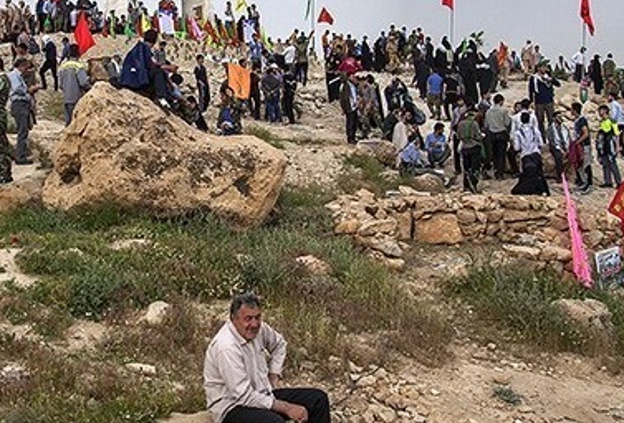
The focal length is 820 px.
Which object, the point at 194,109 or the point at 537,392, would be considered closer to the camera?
the point at 537,392

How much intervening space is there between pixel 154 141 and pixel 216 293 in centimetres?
255

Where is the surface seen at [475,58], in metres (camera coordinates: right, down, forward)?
(4.34, -4.10, 22.06)

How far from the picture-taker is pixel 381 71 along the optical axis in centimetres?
2669

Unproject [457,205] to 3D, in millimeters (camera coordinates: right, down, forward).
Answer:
(1893, -86, 10951)

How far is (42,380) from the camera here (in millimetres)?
5493

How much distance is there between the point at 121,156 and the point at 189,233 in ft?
3.99

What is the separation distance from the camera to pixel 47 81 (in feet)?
67.0

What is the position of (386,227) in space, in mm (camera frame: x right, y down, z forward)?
(915, 188, 10357)

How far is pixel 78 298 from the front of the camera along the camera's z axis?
6.90 meters

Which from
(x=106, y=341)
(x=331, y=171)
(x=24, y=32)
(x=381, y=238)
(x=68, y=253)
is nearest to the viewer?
(x=106, y=341)

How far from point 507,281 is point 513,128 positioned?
5.35m

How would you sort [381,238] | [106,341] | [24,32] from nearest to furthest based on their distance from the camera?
[106,341] → [381,238] → [24,32]

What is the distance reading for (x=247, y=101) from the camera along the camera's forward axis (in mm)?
19100

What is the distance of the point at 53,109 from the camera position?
17098 mm

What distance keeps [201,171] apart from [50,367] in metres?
4.24

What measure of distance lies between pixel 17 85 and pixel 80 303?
18.7ft

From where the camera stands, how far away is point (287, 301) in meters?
7.63

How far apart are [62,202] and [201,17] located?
870 inches

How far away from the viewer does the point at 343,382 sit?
249 inches

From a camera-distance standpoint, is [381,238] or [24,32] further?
[24,32]

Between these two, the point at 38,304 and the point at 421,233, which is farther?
the point at 421,233

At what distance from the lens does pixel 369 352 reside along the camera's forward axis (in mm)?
6821
